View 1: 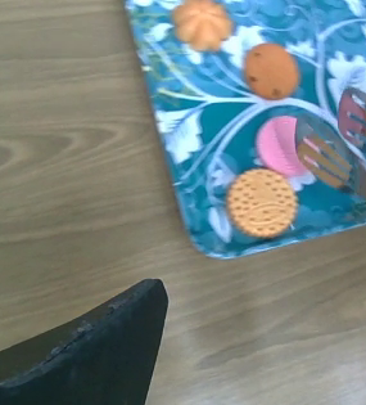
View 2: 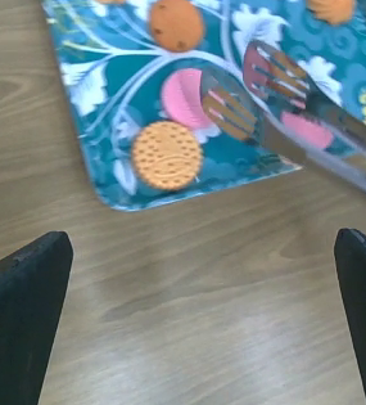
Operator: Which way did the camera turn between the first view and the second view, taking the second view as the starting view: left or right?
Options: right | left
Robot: left
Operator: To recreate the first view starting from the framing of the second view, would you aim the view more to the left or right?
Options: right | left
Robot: left
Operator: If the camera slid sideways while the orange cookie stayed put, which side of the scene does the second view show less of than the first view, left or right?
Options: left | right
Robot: left
